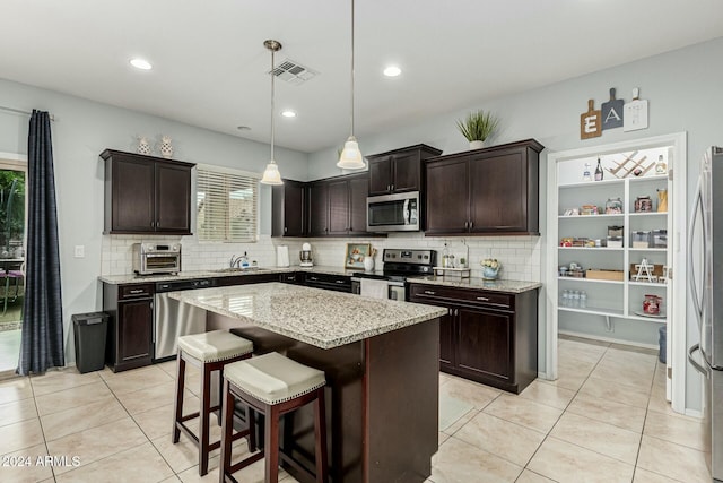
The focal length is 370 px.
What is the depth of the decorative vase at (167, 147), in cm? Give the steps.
Opposite edges: (164, 135), (167, 158)
True span: about 27.5 cm
Span in the image = sqrt((167 - 164)^2 + (158 - 135)^2) = 23 px
Distance = focal length * true span / span in the image = 370 * 27.5 / 23 = 442.4 cm
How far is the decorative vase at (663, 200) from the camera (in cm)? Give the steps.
Opposite edges: (663, 189), (662, 212)
True span: about 27.4 cm
Span in the image = sqrt((663 - 662)^2 + (212 - 189)^2) = 23 px
Distance = focal length * true span / span in the image = 370 * 27.4 / 23 = 440.8 cm
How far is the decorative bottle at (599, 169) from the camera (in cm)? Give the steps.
Opposite edges: (598, 157), (598, 180)
True span: about 29.9 cm
Span in the image = 180 - 157 = 23 px
Distance = focal length * true span / span in the image = 370 * 29.9 / 23 = 481.0 cm
